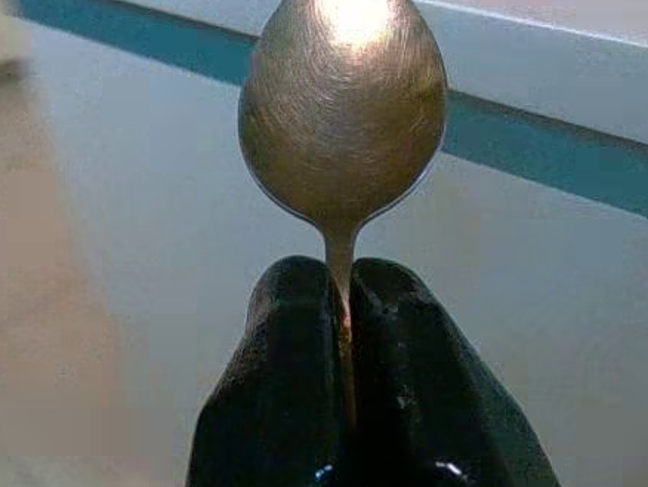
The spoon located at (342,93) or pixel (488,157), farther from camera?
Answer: Comparing how far the spoon located at (342,93) and pixel (488,157) are from the camera, the farther is pixel (488,157).
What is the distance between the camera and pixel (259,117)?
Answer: The image puts pixel (259,117) at a depth of 115 millimeters.
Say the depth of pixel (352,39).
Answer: The estimated depth of pixel (352,39) from the camera is 113 millimeters.
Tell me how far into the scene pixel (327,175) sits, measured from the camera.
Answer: The z-distance from the camera to pixel (327,175) is 111 millimeters.
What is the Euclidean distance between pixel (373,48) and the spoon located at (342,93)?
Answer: The segment joining pixel (373,48) and the spoon located at (342,93) has a length of 11 millimeters.
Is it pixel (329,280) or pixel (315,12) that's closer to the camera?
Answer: Looking at pixel (329,280) and pixel (315,12), what sits nearer the lens is pixel (329,280).
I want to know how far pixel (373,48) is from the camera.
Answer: Pixel (373,48) lies at roughly 113 millimeters from the camera.
